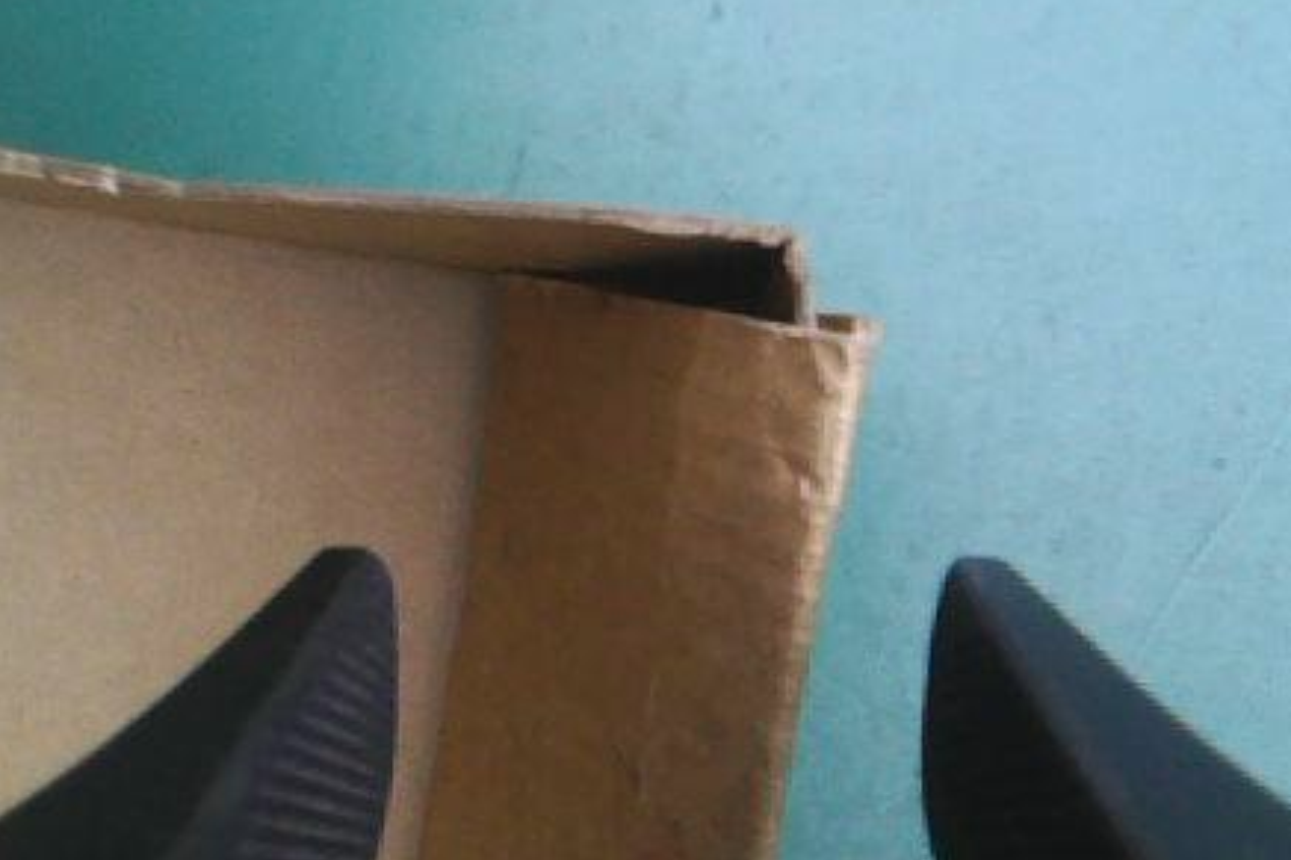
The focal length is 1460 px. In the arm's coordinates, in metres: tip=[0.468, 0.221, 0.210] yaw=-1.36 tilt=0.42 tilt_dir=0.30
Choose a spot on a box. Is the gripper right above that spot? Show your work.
Box: pixel (42, 409)
Going straight down, the gripper lands at: (668, 600)
Offset right in the image ≈ -0.103 m
Offset up in the image ≈ 0.015 m
Image right, in the arm's axes = (cos(yaw), sin(yaw)) = (cos(-1.36), sin(-1.36)) = (0.209, -0.978)
Image up, in the arm's axes = (-sin(yaw), cos(yaw)) = (0.978, 0.209)
Move = offset right × image right + offset up × image up = -0.103 × (0.209, -0.978) + 0.015 × (0.978, 0.209) = (-0.007, 0.104) m
Target = tip + move = (0.468, 0.221) + (-0.007, 0.104) = (0.461, 0.325) m
Length of the move = √((-0.007)² + 0.104²) = 0.104 m
Lined up (within 0.02 m)? 0.104 ≥ 0.02, so no
